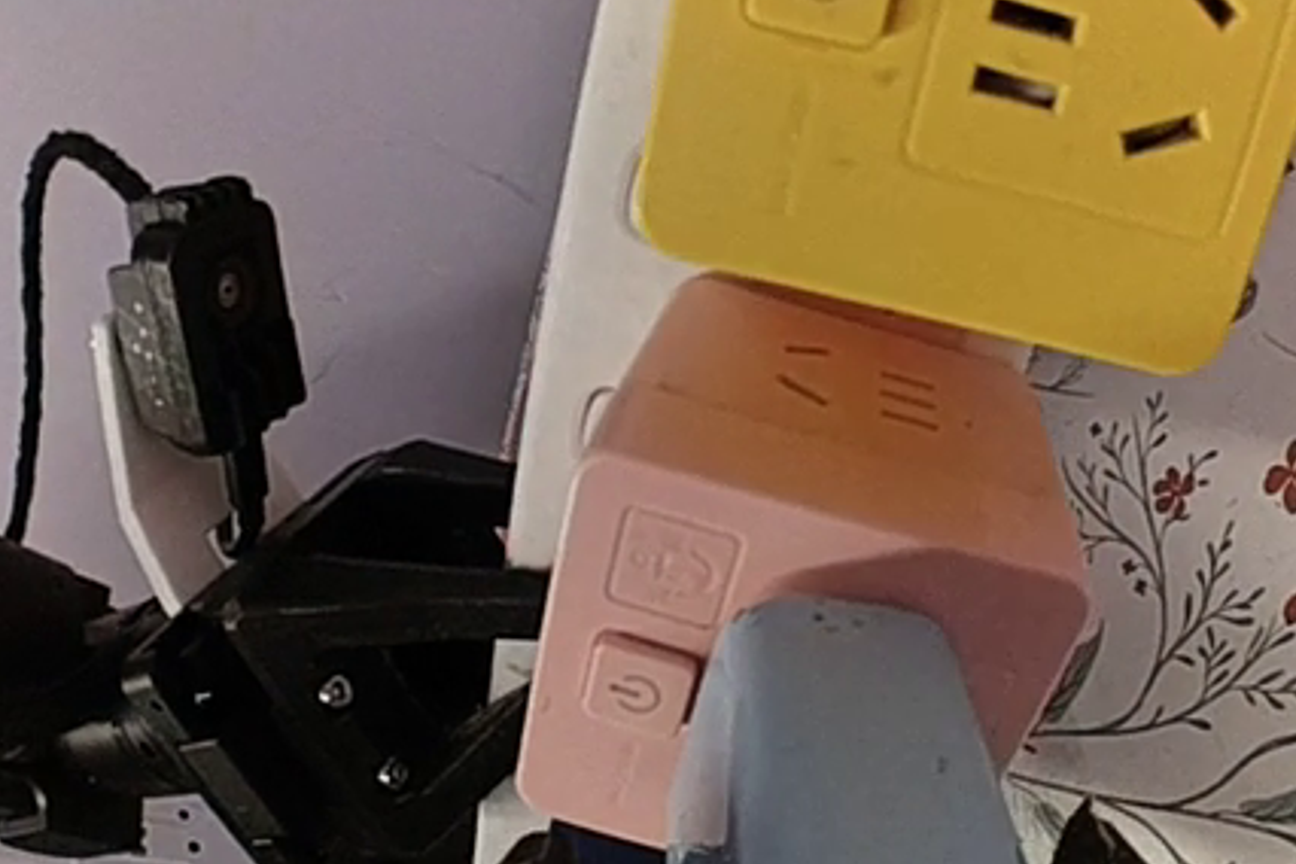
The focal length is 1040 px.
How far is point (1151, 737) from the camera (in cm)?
23.2
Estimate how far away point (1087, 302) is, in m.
0.09
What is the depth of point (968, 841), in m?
0.08
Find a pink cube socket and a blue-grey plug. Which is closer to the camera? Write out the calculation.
Pink cube socket: pixel (798, 506), depth ≈ 10.5 cm
Blue-grey plug: pixel (853, 825), depth ≈ 7.8 cm
Depths: 7.8 < 10.5
Closer: blue-grey plug
